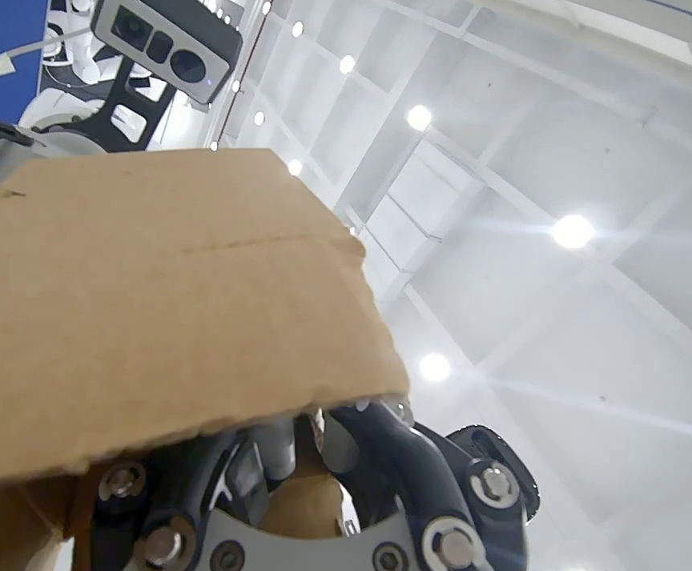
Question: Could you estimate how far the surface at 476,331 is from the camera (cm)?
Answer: About 594.2 centimeters

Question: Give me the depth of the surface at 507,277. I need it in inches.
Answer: About 225.1 inches

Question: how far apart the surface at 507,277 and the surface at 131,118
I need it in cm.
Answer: About 600.0 centimeters

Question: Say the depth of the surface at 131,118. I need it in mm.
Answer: About 239 millimeters

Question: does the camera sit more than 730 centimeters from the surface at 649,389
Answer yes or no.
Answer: No

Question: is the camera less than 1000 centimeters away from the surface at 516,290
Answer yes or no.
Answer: Yes

